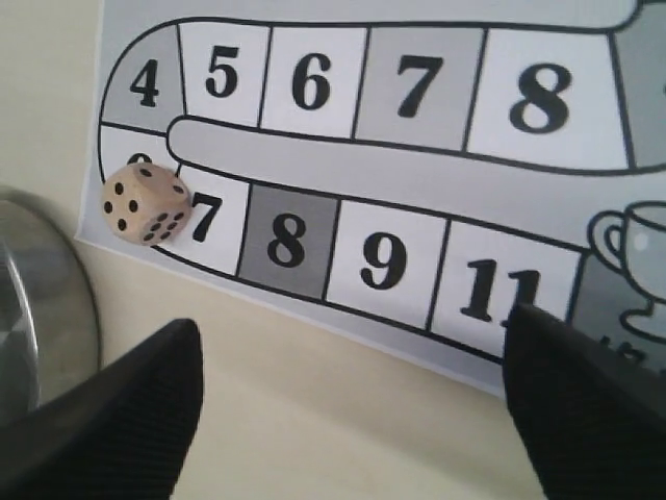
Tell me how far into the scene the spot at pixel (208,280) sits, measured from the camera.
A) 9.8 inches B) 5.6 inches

A) 9.8 inches

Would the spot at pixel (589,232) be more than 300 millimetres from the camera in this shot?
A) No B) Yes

A) No

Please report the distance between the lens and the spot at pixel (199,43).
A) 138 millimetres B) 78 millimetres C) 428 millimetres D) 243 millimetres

D) 243 millimetres

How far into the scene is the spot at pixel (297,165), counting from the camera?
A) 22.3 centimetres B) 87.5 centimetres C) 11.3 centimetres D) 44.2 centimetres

A) 22.3 centimetres

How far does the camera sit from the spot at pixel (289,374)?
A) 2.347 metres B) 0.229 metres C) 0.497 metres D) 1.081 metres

B) 0.229 metres

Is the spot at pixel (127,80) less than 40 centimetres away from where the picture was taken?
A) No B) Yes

B) Yes

